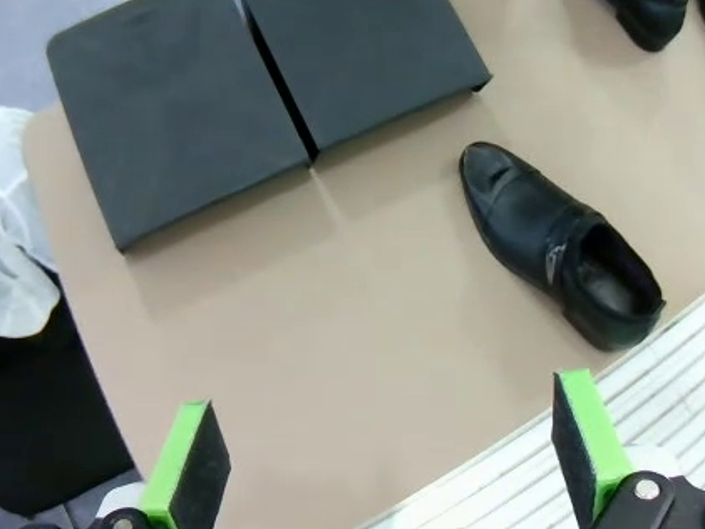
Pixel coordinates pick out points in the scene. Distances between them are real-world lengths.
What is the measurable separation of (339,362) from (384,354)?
4.6cm

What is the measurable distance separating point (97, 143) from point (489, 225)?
41.3cm

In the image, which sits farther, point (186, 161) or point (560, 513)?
point (560, 513)

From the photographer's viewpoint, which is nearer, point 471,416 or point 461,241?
point 471,416

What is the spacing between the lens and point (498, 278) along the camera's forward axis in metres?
0.63

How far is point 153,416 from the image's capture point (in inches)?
22.76

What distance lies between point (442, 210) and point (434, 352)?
0.16 m

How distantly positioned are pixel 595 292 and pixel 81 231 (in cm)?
55.2

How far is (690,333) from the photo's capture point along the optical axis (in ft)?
2.44

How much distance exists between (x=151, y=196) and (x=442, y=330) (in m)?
0.32

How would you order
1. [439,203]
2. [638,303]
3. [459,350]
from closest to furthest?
[638,303] < [459,350] < [439,203]

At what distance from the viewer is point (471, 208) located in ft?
2.11

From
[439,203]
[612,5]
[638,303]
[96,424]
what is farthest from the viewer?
[96,424]

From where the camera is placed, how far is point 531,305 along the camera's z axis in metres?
0.62

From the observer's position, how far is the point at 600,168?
670mm

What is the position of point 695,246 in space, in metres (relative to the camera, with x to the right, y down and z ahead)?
(0.404, -0.017, 0.640)

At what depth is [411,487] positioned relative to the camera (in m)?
0.56

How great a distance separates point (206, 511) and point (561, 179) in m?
0.62

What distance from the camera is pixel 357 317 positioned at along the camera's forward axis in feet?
2.01

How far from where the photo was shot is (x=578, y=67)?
2.345 feet

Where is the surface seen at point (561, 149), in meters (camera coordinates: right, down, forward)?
(0.245, -0.133, 0.677)

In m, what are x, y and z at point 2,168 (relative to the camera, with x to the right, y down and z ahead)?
(-0.559, -0.145, 0.850)
